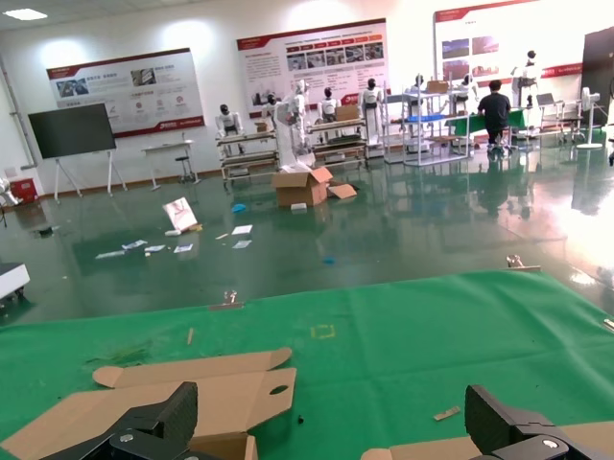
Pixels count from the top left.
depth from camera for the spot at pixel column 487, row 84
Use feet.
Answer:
20.2
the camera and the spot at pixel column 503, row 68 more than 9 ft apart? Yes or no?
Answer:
yes
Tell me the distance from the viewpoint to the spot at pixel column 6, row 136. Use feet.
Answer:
19.0
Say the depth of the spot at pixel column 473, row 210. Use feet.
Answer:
12.8
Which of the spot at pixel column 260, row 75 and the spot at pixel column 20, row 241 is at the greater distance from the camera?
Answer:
spot at pixel column 260, row 75
